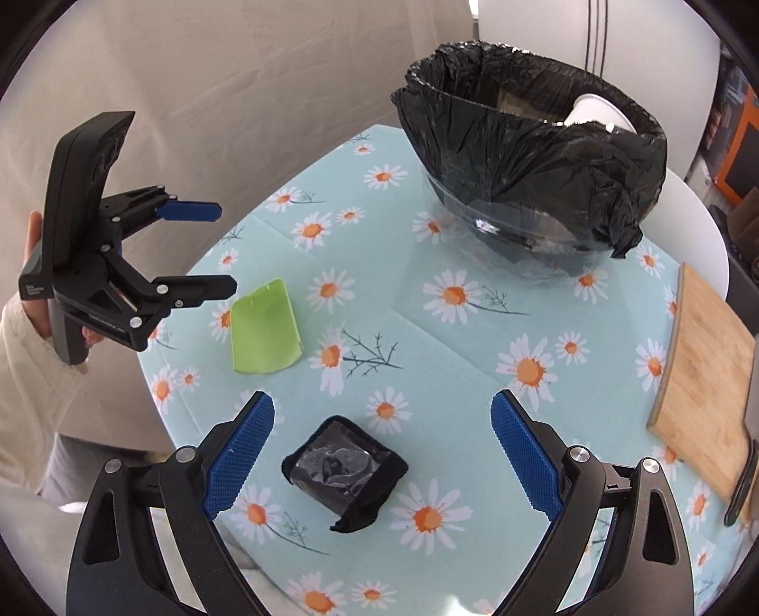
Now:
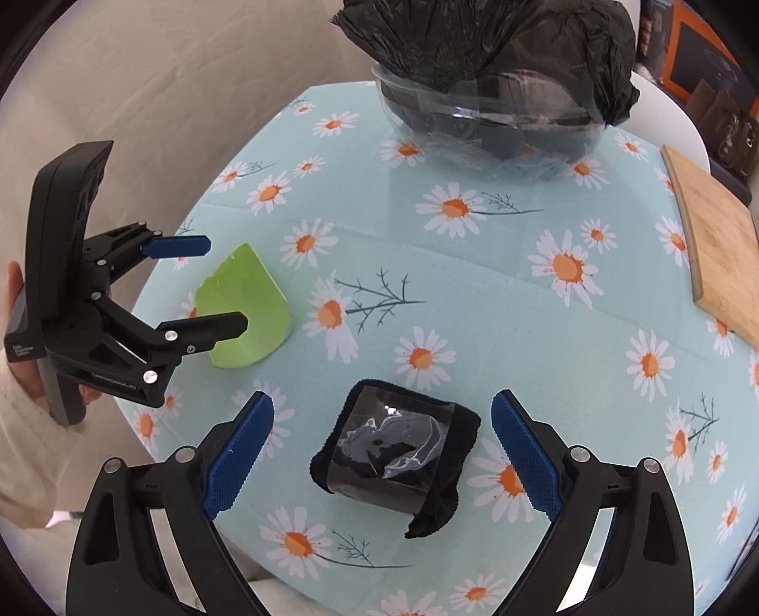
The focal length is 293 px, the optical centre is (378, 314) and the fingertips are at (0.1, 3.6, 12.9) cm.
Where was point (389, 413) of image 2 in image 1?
[344, 444]
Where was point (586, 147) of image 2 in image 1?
[585, 268]
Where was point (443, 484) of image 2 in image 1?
[363, 502]
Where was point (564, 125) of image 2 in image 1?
[565, 250]
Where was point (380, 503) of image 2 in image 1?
[321, 501]
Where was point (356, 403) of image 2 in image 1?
[325, 430]
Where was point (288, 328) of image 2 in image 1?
[297, 356]
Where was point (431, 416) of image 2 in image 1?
[371, 455]
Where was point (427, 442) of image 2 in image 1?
[359, 472]
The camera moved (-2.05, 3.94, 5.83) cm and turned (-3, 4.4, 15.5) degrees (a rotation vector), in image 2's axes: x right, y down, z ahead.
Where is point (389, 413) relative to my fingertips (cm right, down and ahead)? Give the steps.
In image 1: (344, 444)
Lens distortion: small
Without the rotation = (344, 444) rotated by (3, -4.4, -15.5) degrees = (356, 434)
Disparity in x = 356 − 389 = -33 px
Pixels from centre = 356 − 378 = -22 px
Depth = (focal length × move right − pixels from centre × move ahead) ÷ disparity = (293 × (-2.05) − (-22) × 5.83) ÷ (-33) = (-600.65 − (-128.26)) ÷ (-33) = -472.39 ÷ (-33) = 14.3 cm
Right of the camera ≈ 0.6 cm
Down from the camera ≈ 5.0 cm
From the fingertips = (right, down, depth) − fingertips = (0.6, 5.0, 14.3) − (0.1, 3.6, 12.9) = (0.5, 1.4, 1.4) cm
Between the fingers? maybe
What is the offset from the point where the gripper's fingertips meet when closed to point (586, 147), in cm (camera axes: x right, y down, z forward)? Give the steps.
In image 1: (585, 268)
Lens distortion: too large to triangulate
Depth by eye ≈ 17.0 cm
Right of the camera ≈ 17.7 cm
Down from the camera ≈ -14.2 cm
From the fingertips = (right, down, depth) − fingertips = (17.7, -14.2, 17.0) − (0.1, 3.6, 12.9) = (17.6, -17.8, 4.1) cm
Between the fingers? no
